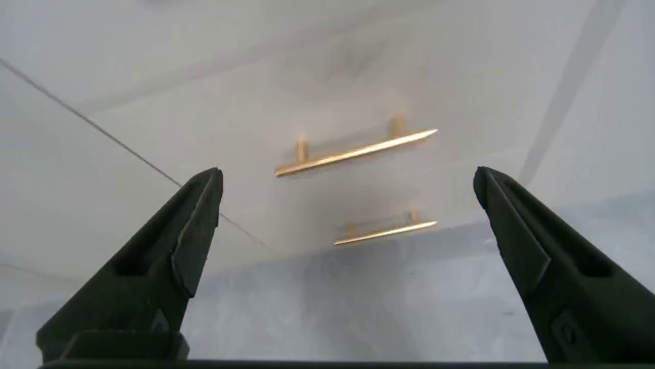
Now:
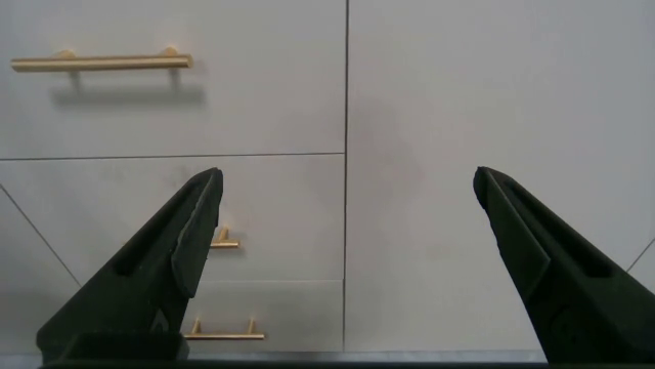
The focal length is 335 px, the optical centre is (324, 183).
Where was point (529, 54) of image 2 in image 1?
out of view
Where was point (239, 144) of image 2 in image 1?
[434, 19]
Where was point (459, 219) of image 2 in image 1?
out of view
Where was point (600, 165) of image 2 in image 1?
out of view
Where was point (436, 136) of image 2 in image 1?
out of view
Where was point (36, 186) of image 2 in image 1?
[177, 152]
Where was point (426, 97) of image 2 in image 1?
out of view
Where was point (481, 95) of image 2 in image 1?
out of view
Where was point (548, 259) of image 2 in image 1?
on the gripper
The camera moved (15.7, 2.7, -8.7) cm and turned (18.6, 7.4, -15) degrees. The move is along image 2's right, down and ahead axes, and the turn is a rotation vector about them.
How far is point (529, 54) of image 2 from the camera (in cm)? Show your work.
In image 1: out of view, so can't triangulate
Estimated depth ≈ 30.2 cm
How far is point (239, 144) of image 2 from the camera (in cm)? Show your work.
In image 1: (434, 19)
Lens distortion: small
Corrected for the turn = (434, 19) rotated by (-18.6, -7.4, 15) degrees = (402, 165)
Parallax in x = 402 - 239 = 163 px
Pixels from centre = 402 - 324 = 78 px
Depth = (focal length × move right - pixels from centre × move ahead) / parallax = (335 × 15.7 - 78 × (-8.7)) / 163 = (5259.5 - (-678.6)) / 163 = 5938.1 / 163 = 36.4 cm
